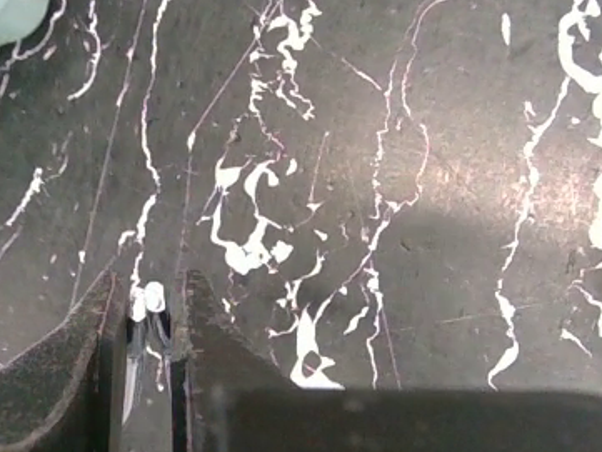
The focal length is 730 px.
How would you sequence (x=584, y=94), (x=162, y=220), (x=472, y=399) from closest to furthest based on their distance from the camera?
1. (x=472, y=399)
2. (x=584, y=94)
3. (x=162, y=220)

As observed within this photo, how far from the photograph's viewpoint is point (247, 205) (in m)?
0.27

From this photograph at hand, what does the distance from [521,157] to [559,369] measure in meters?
0.07

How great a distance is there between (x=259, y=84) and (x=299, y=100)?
0.02 metres

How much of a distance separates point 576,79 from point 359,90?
0.07 m

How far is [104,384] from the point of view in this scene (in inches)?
3.45

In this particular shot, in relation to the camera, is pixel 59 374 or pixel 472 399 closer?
pixel 472 399

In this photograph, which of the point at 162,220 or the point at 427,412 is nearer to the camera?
the point at 427,412

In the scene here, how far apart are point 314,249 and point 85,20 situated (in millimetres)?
127

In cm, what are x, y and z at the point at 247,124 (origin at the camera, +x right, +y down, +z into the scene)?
(-2.0, -3.8, 26.7)

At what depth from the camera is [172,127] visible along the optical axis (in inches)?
10.66

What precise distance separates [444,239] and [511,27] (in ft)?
0.24

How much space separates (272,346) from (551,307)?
0.309 ft

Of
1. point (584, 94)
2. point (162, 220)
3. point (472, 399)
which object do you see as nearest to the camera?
point (472, 399)

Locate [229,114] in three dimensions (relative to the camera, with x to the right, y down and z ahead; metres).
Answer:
(-0.027, -0.042, 0.268)

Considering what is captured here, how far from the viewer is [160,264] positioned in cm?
27.2

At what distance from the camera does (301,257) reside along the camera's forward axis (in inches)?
10.42

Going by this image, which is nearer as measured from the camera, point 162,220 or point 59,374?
point 59,374

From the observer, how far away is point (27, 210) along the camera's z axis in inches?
11.02

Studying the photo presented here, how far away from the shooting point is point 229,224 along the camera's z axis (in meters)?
0.27

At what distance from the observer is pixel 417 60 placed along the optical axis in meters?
0.26

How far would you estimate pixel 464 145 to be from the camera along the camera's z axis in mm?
257

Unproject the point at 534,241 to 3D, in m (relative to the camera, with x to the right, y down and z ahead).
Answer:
(0.076, 0.005, 0.254)
